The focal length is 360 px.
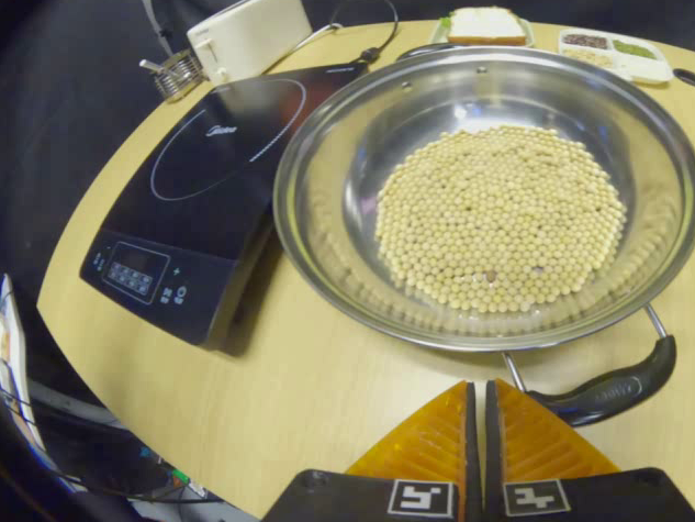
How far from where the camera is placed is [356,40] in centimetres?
52.1

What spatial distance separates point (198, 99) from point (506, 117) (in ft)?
1.847

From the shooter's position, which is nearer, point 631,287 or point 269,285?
point 631,287

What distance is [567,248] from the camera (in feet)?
0.643

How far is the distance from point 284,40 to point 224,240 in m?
0.516

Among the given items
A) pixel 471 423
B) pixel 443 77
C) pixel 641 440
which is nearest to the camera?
pixel 471 423

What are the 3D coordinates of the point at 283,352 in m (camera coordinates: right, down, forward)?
(-0.050, 0.074, 0.251)

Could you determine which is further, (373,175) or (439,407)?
(373,175)

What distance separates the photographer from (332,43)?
546 millimetres

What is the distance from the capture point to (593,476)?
55 mm

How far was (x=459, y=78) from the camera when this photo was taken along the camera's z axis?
0.858ft

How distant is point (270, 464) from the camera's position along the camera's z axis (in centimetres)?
21.1

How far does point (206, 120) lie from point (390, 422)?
0.402 metres

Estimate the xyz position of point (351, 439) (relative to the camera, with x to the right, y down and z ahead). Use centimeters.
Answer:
(-0.7, 12.8, 20.3)

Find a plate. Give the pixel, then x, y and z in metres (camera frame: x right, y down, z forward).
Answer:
(528, 36), at (0.222, -0.368, 0.357)

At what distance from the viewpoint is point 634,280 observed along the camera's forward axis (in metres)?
0.143

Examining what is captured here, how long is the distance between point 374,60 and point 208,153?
29.4 centimetres

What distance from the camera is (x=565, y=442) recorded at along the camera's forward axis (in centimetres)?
8.0
